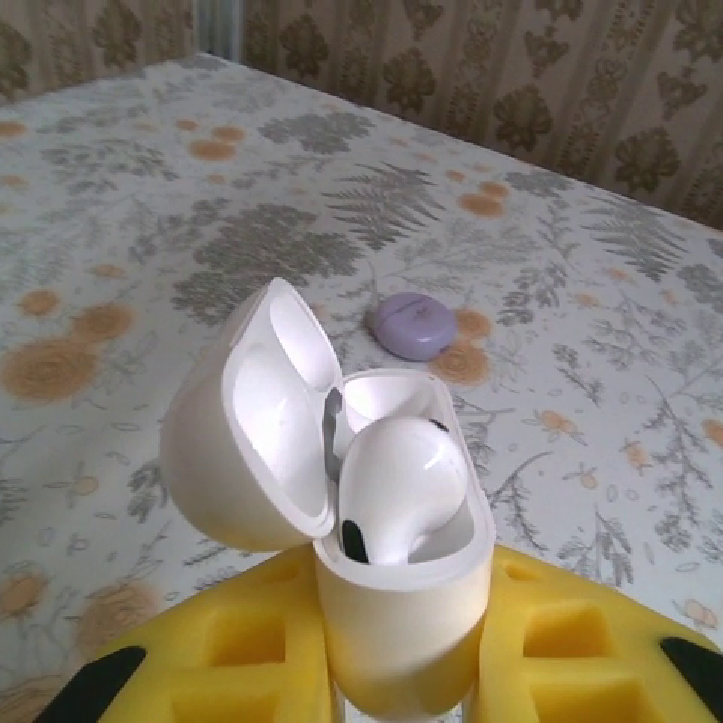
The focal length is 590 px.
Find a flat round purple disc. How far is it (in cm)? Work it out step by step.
Pixel: (416, 324)
Edge pixels: (383, 299), (443, 351)
Size in the image = √((443 − 383)² + (351 − 299)²) = 79 px
Physical size ≈ 4.9 cm
Distance from the camera = focal length × physical size ÷ size in the image = 590 × 4.9 ÷ 79 = 36.6 cm
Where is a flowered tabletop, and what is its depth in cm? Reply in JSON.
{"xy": [628, 302], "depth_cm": 44.0}
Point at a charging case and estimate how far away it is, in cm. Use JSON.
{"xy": [401, 601], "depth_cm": 6.0}
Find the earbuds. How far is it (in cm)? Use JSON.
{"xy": [401, 482], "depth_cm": 6.8}
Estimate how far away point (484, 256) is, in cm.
45.3
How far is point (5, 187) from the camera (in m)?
0.406
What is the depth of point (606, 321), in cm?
41.5
